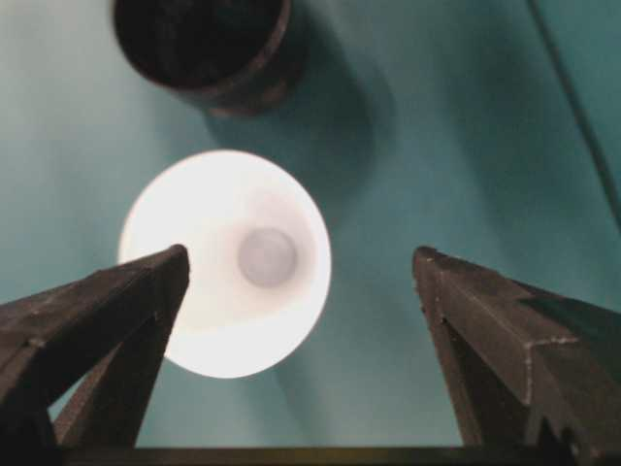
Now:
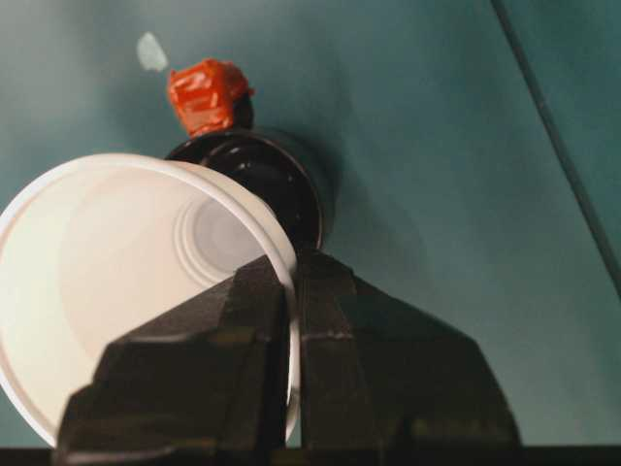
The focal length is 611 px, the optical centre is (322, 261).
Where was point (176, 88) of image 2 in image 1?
out of view
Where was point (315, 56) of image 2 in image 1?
out of view
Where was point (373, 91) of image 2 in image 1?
out of view
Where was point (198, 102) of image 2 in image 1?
out of view
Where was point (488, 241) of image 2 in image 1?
[460, 92]
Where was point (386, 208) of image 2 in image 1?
[355, 53]
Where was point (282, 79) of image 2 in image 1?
out of view
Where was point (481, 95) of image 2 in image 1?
out of view
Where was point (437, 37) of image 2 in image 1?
out of view
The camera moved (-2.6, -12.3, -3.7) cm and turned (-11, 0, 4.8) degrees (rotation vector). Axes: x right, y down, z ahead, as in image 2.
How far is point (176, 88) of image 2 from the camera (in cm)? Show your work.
In image 1: out of view, so can't triangulate
Depth by eye ≈ 22.3 cm
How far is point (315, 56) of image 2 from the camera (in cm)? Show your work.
In image 1: out of view, so can't triangulate
Depth by eye ≈ 27.9 cm
